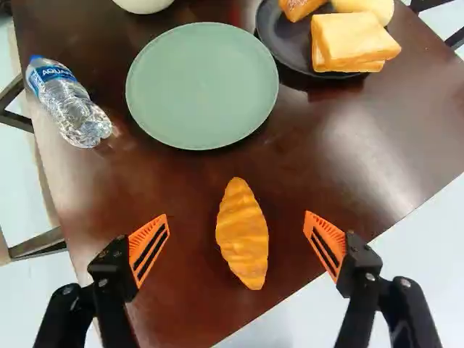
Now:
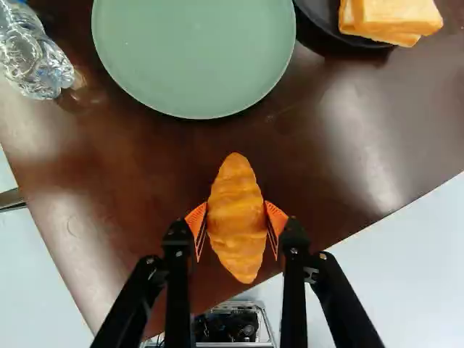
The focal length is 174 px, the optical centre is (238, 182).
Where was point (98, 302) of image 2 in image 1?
hidden
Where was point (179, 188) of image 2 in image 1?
[193, 210]
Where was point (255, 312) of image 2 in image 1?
out of view
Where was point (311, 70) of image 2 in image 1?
[297, 102]
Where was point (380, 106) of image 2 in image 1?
[365, 121]
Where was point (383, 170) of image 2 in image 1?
[383, 176]
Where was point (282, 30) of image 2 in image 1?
[268, 77]
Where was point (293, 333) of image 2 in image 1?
on the gripper
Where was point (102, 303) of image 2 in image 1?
hidden
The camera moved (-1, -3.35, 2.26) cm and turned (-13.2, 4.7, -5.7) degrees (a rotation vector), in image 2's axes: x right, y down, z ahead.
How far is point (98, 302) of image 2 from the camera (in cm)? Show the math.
Match in image 1: hidden, so can't triangulate
Depth by eye ≈ 22.2 cm
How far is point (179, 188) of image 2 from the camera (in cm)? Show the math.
Match in image 1: (193, 210)
Lens distortion: small
Corrected for the turn = (193, 210) rotated by (13.2, -4.7, 5.7) degrees = (177, 164)
Parallax in y = 164 - 188 = -24 px
Pixels from centre = 164 - 182 = -18 px
Depth = (focal length · move down - pixels from centre · move ahead) / parallax = (174 · (-3.35) - (-18) · 2.26) / (-24) = (-582.9 - (-40.68)) / (-24) = -542.22 / (-24) = 22.6 cm
